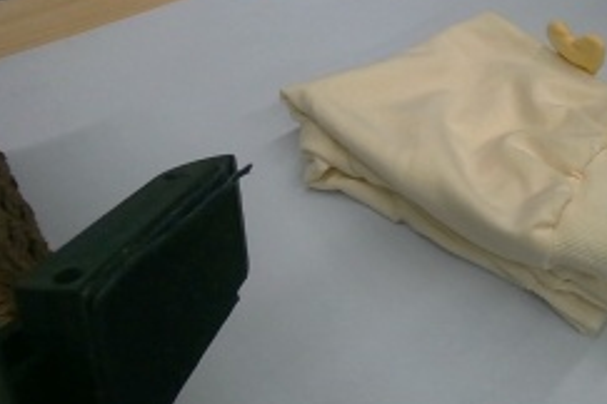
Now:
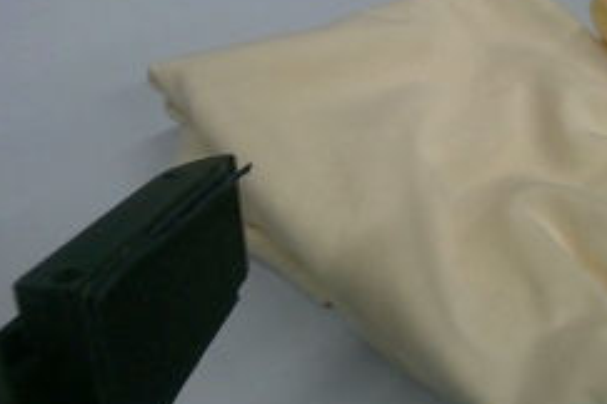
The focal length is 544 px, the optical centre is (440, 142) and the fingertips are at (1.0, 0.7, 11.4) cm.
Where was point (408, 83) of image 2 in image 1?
[435, 90]
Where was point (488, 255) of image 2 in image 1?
[494, 168]
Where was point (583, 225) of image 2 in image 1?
[546, 147]
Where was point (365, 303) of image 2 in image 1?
[428, 192]
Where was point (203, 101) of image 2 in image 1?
[319, 104]
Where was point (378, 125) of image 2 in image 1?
[421, 112]
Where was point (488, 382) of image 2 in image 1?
[498, 216]
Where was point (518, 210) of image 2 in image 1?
[508, 145]
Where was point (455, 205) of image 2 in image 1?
[472, 151]
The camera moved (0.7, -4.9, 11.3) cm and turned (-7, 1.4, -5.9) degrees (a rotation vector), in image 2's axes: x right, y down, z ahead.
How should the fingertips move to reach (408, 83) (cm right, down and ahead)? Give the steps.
In image 1: (435, 90)
Lens distortion: small
Without the rotation = (435, 90) rotated by (7, -1.4, 5.9) degrees = (430, 21)
Parallax in y = 21 - 83 = -62 px
Pixels from centre = 21 - 142 = -121 px
Depth = (focal length * move down - pixels from centre * move ahead) / parallax = (544 * (-4.9) - (-121) * 11.3) / (-62) = (-2665.6 - (-1367.3)) / (-62) = -1298.3 / (-62) = 20.9 cm
Right of the camera = (x - centre x) * depth / focal length = (408 - 440) * 20.9 / 544 = -1.2 cm
Down from the camera = (y - centre y) * depth / focal length = (83 - 142) * 20.9 / 544 = -2.3 cm
From the fingertips = (right, down, depth) - fingertips = (-1.2, -2.3, 20.9) - (1.0, 0.7, 11.4) = (-2.2, -3.0, 9.5) cm
Between the fingers? no
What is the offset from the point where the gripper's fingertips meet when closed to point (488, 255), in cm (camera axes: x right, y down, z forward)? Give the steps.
In image 1: (494, 168)
Lens distortion: small
Without the rotation = (494, 168) rotated by (7, -1.4, 5.9) degrees = (481, 106)
Parallax in y = 106 - 255 = -149 px
Pixels from centre = 106 - 142 = -36 px
Depth = (focal length * move down - pixels from centre * move ahead) / parallax = (544 * (-4.9) - (-36) * 11.3) / (-149) = (-2665.6 - (-406.8)) / (-149) = -2258.8 / (-149) = 15.2 cm
Right of the camera = (x - centre x) * depth / focal length = (488 - 440) * 15.2 / 544 = 1.3 cm
Down from the camera = (y - centre y) * depth / focal length = (255 - 142) * 15.2 / 544 = 3.2 cm
From the fingertips = (right, down, depth) - fingertips = (1.3, 3.2, 15.2) - (1.0, 0.7, 11.4) = (0.3, 2.5, 3.8) cm
Between the fingers? no
